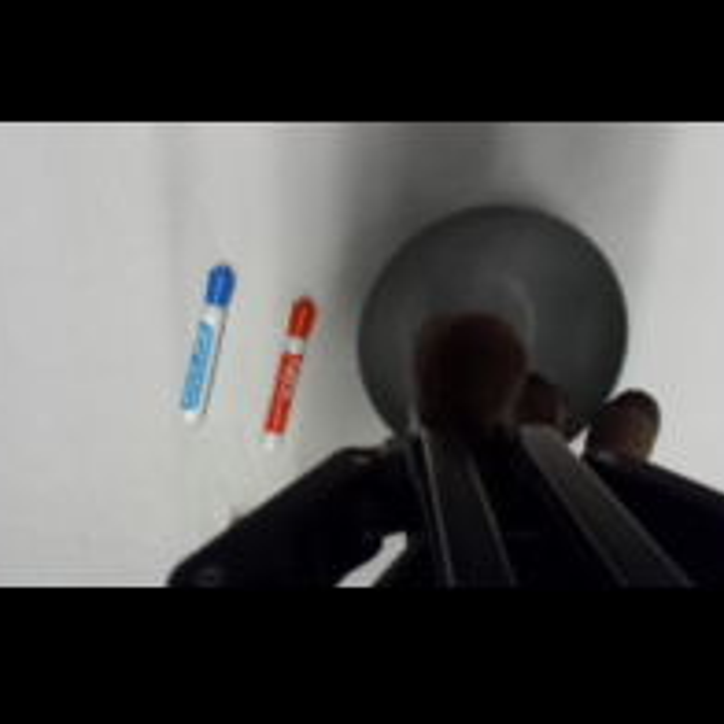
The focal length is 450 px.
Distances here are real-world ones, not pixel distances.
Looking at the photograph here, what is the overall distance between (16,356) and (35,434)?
0.066 metres

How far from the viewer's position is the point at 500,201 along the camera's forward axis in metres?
0.333

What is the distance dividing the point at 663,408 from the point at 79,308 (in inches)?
18.68

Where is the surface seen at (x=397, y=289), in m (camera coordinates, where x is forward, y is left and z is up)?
(0.321, -0.025, 0.052)

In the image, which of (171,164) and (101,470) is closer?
(171,164)

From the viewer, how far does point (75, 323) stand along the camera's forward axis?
352 mm

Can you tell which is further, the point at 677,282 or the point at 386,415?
the point at 677,282

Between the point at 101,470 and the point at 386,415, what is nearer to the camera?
the point at 386,415

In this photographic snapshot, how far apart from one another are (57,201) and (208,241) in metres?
0.115

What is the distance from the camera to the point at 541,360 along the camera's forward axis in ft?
1.126

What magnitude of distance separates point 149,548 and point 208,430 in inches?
4.90

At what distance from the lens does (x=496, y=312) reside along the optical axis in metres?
0.346

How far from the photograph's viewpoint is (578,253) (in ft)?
0.963

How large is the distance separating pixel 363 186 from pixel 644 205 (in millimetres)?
211

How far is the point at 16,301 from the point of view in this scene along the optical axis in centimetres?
34.8

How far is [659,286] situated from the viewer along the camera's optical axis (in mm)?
346

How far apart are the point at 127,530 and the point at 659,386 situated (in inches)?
18.24

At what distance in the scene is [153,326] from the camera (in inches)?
13.87

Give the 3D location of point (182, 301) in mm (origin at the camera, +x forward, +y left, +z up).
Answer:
(348, 139, 48)

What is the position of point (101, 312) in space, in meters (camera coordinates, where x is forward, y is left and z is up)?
(0.350, 0.204, 0.039)

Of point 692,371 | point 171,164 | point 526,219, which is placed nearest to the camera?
point 526,219

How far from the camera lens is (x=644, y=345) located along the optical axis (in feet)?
1.166

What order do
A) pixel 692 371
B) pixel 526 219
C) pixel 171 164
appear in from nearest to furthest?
pixel 526 219 < pixel 171 164 < pixel 692 371
